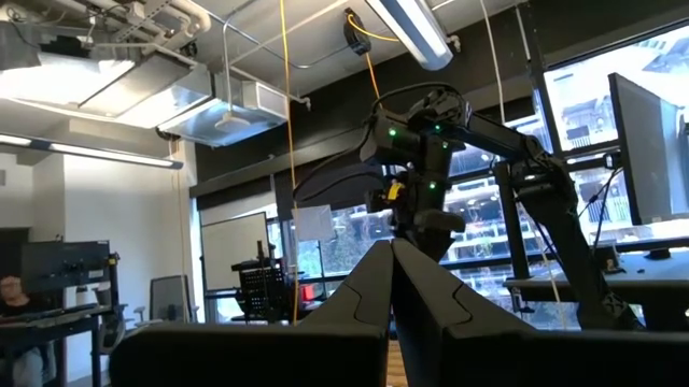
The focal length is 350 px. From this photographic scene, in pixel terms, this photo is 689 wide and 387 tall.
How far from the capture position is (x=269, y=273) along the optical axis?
2.64 metres

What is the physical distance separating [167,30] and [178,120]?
3.916 ft

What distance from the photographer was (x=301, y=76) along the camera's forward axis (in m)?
3.66

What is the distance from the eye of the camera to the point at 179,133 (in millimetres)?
3902

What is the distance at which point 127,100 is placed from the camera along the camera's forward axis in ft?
10.62

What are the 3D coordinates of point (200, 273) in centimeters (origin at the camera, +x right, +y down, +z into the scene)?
(-186.4, 96.9, 441.2)

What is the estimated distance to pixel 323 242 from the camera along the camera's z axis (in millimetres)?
3750

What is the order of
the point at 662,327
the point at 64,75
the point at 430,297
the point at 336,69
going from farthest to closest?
the point at 336,69
the point at 64,75
the point at 662,327
the point at 430,297

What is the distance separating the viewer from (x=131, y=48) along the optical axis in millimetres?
2700

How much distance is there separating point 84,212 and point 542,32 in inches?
190.77

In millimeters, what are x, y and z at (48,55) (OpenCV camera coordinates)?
(-2243, -1070, 2593)

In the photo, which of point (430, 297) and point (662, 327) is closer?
point (430, 297)

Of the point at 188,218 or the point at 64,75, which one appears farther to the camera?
the point at 188,218

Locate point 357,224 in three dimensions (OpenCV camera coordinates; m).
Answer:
(0.109, 0.277, 3.626)

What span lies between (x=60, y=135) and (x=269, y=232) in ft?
7.77

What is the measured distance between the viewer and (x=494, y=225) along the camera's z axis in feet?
10.65

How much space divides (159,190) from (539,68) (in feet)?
14.20

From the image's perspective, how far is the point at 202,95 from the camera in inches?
130.95

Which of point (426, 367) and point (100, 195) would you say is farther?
point (100, 195)

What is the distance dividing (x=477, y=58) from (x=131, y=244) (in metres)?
4.19

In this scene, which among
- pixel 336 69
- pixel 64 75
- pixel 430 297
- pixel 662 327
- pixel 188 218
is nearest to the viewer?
pixel 430 297

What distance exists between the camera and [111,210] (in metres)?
3.90

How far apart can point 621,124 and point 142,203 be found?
456.1 centimetres
